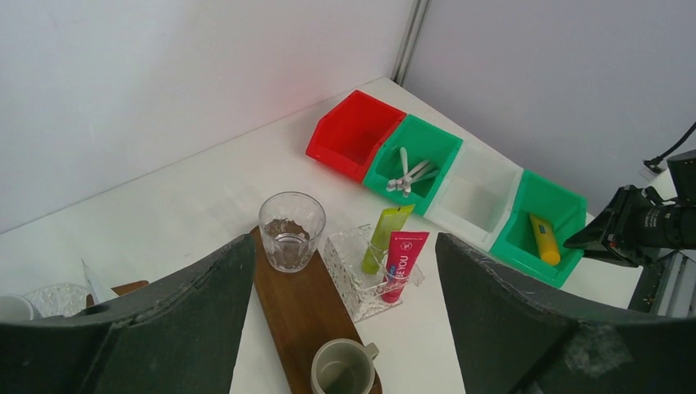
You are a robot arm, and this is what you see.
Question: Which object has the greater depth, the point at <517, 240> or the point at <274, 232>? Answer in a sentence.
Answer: Of the point at <517, 240> and the point at <274, 232>, the more distant from the viewpoint is the point at <517, 240>.

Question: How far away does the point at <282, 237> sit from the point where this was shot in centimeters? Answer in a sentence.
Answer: Looking through the camera, the point at <282, 237> is about 50.8 cm away.

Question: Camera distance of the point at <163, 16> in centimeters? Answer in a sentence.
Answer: From the look of it, the point at <163, 16> is 44.9 cm from the camera.

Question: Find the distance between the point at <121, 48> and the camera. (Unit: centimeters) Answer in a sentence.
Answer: In camera coordinates, the point at <121, 48> has a depth of 43.8 cm.

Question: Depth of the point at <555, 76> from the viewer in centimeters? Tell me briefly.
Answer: The point at <555, 76> sits 71.2 cm from the camera.

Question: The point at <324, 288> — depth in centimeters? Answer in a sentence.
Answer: The point at <324, 288> lies at roughly 48.7 cm from the camera.

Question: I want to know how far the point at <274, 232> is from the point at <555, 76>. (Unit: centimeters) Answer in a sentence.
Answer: In the real scene, the point at <274, 232> and the point at <555, 76> are separated by 63.9 cm, point to point.

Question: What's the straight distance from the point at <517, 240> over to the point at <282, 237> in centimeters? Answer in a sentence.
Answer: The Euclidean distance from the point at <517, 240> to the point at <282, 237> measures 41.1 cm.

